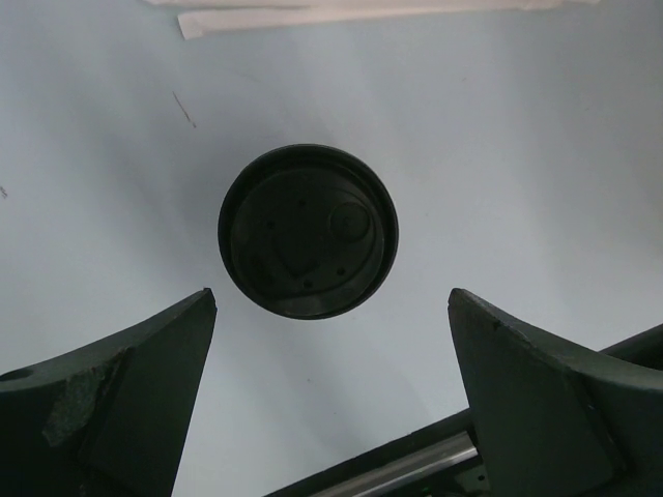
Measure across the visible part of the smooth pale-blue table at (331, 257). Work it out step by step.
Actual size ≈ 35.0 cm
Edges: (331, 24), (331, 465)
Size in the image = 465 - 24 = 441 px
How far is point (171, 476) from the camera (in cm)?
11.4
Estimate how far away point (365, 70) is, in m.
0.260
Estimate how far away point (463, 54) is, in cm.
26.0
